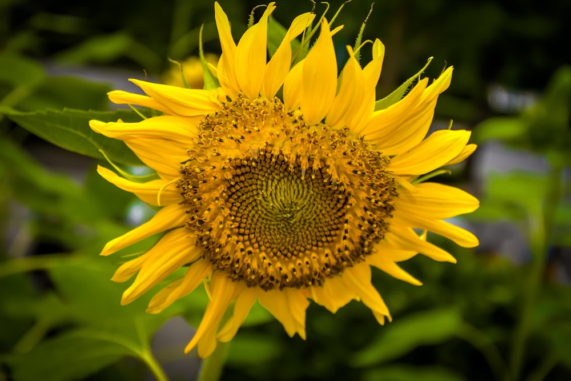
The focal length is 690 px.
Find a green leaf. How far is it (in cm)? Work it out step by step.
Pixel: (410, 335)
Opposite edges: (352, 361), (459, 315)
Size in the image = √((459 - 352)² + (361 - 315)²) = 116 px
True size ≈ 10.0 cm
Distance = focal length · true size / size in the image = 690 · 10.0 / 116 = 59.5 cm
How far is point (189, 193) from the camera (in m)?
0.319
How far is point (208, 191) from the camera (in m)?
0.325
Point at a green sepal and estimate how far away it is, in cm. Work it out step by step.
Pixel: (205, 68)
Opposite edges: (200, 25), (212, 89)
Size in the image = √((212 - 200)² + (89 - 25)²) = 65 px
True size ≈ 3.0 cm
Distance = focal length · true size / size in the image = 690 · 3.0 / 65 = 31.8 cm
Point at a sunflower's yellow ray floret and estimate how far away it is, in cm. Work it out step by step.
Pixel: (151, 129)
Opposite edges: (91, 127), (197, 130)
Size in the image = √((197 - 91)² + (130 - 127)²) = 106 px
True size ≈ 4.7 cm
Distance = focal length · true size / size in the image = 690 · 4.7 / 106 = 30.6 cm
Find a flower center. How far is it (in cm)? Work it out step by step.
Pixel: (282, 195)
Opposite edges: (183, 166), (387, 228)
Size in the image = √((387 - 183)² + (228 - 166)²) = 213 px
True size ≈ 10.1 cm
Distance = focal length · true size / size in the image = 690 · 10.1 / 213 = 32.7 cm
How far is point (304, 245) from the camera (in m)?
0.341
